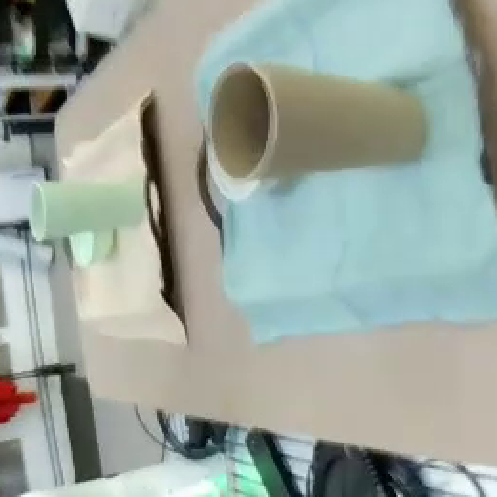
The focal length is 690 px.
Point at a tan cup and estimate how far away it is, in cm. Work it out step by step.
Pixel: (316, 121)
Endpoints: (318, 73), (318, 171)
Span in pixels = 171 - 73 = 98 px
True span ~ 7.0 cm
Depth = focal length * true span / span in pixels = 690 * 7.0 / 98 = 49.3 cm
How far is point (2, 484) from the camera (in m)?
4.49
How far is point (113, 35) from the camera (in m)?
2.88
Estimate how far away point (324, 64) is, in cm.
60.8
